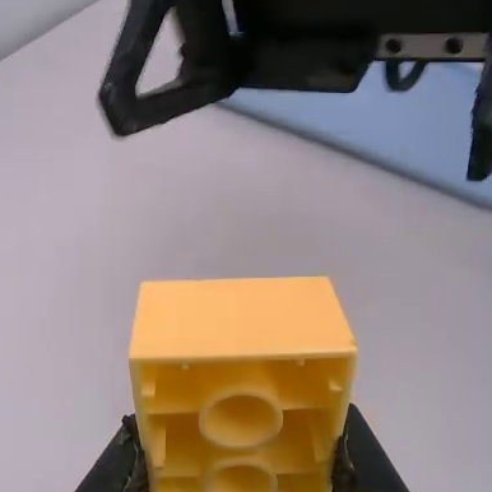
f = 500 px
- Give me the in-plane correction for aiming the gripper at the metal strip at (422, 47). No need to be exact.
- right 7 cm / up 6 cm
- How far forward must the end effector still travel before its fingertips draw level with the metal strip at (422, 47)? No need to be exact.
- 12 cm
